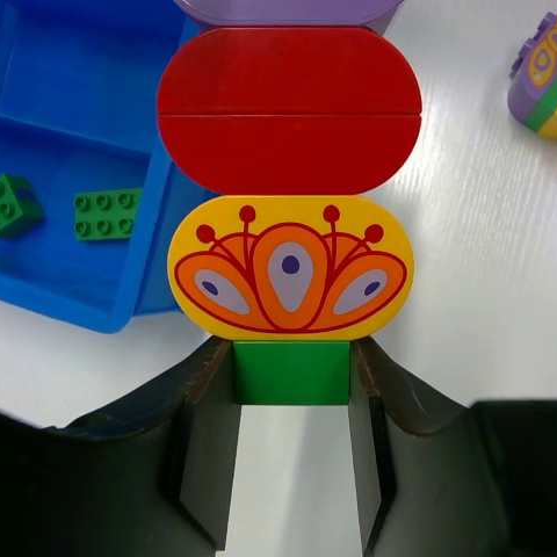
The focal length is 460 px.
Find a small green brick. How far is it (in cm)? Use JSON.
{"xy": [106, 214], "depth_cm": 29.4}
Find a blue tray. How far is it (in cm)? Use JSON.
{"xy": [49, 81], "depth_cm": 31.2}
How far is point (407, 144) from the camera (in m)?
0.11
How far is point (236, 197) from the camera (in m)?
0.11
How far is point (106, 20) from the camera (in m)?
0.29
